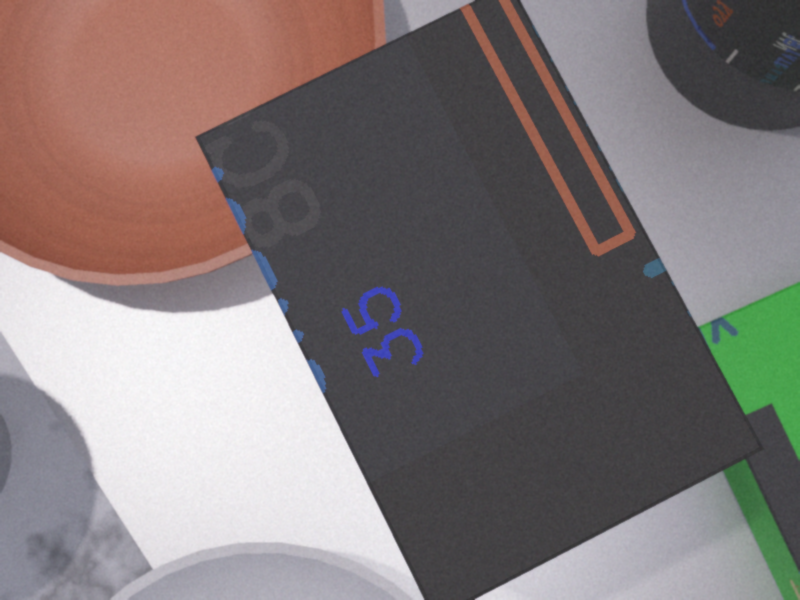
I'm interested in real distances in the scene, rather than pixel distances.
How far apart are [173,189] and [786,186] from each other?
193 millimetres

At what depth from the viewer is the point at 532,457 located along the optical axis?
0.19 meters

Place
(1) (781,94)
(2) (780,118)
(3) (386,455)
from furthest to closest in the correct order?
(2) (780,118), (1) (781,94), (3) (386,455)

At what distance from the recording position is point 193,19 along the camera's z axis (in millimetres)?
364

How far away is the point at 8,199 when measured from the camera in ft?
1.12

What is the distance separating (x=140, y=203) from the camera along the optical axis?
35.4cm

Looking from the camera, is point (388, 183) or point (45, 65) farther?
point (45, 65)

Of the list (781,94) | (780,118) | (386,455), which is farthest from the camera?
(780,118)

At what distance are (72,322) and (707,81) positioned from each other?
208 millimetres

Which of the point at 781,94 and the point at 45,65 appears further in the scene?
the point at 45,65

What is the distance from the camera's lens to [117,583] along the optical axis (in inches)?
13.57

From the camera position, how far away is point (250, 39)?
363 mm

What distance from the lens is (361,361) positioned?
0.19 m

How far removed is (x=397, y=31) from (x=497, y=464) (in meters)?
0.21

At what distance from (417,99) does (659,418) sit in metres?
0.07

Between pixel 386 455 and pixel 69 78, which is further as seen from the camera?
pixel 69 78

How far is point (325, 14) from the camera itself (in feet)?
1.16

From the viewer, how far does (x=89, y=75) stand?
1.185 feet

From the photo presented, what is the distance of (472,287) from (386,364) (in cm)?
2.0

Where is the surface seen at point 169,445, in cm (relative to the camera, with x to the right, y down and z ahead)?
(-7.1, 4.5, 35.0)

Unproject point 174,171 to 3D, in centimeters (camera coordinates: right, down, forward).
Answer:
(-7.1, -4.0, 35.7)

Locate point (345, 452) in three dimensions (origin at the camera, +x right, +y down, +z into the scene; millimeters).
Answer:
(-17, 47, 349)

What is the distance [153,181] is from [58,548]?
0.12 metres
